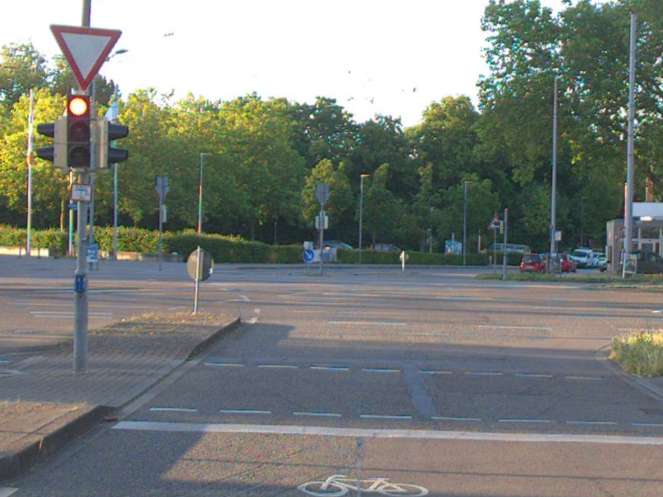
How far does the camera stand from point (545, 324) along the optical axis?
27235mm

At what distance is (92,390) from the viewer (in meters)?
14.1

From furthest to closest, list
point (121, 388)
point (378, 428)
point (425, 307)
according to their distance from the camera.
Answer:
point (425, 307) > point (121, 388) > point (378, 428)

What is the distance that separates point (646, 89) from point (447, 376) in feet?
171

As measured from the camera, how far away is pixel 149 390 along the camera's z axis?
14.4 meters

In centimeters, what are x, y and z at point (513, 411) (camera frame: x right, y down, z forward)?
(184, 158, 1341)

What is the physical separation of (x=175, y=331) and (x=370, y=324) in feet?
19.7

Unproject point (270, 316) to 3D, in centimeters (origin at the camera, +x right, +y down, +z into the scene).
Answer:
(-124, 133, 2743)

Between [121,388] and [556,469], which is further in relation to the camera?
[121,388]

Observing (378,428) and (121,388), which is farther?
(121,388)

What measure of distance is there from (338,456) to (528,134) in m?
58.6

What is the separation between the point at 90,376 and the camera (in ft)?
51.0

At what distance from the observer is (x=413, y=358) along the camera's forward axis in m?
18.7

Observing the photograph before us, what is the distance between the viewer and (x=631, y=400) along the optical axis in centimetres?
1480

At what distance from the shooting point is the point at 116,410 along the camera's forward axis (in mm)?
12689

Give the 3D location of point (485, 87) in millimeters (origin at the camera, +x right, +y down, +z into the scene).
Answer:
(8252, -8229, 71182)

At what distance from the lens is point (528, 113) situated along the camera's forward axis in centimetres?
6746

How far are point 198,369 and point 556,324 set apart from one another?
1221 cm

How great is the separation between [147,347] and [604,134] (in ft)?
166

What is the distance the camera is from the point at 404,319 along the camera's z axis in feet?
88.8

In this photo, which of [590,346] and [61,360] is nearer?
[61,360]

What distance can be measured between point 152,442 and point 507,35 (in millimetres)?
59215

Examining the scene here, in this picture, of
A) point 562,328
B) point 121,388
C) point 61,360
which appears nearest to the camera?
point 121,388
